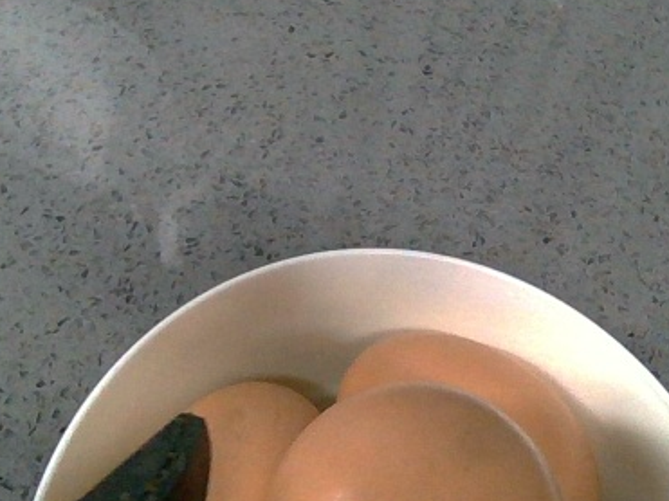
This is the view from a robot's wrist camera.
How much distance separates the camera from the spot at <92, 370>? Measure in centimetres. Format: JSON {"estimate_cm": 17.5}
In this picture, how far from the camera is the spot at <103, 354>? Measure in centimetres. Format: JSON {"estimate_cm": 17.8}
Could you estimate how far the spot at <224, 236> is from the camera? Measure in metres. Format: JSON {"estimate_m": 0.202}
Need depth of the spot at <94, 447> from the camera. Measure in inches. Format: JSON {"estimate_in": 4.7}
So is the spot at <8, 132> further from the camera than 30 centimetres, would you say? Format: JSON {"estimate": false}
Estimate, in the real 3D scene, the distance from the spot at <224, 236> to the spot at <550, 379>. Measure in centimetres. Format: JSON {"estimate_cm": 10.1}
